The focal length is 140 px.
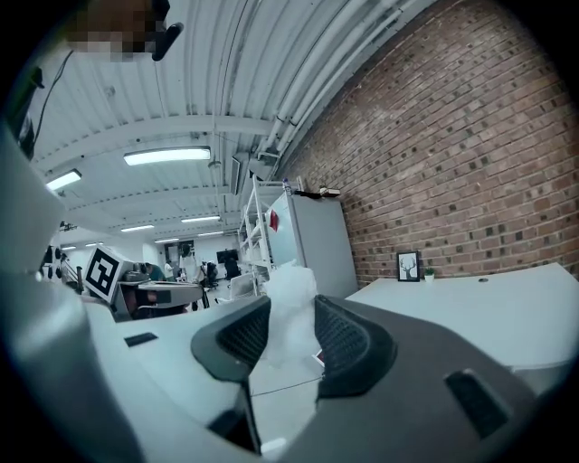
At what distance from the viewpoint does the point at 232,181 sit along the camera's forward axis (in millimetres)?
2520

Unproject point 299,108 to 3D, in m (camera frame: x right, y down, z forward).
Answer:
(0.080, -1.287, 1.166)

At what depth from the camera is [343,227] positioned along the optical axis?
3.756 ft

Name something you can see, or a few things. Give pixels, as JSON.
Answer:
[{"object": "white wad", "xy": [289, 303]}]

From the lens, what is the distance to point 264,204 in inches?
56.41

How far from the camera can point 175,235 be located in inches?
145.09

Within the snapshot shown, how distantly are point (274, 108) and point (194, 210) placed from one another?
3.69 metres

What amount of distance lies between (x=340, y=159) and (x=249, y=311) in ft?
4.63

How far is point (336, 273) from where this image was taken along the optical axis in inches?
39.92

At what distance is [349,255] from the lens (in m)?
1.12

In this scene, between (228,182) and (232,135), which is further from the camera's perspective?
(228,182)

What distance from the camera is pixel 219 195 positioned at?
317.6cm

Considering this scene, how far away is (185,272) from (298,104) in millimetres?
3080

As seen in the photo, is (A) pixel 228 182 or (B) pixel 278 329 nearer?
(B) pixel 278 329

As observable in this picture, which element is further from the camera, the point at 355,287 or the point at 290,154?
the point at 290,154

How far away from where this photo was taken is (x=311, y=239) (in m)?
0.96

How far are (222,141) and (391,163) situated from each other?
223.7 cm

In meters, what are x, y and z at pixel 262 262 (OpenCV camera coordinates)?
(-0.340, 0.377, 1.543)
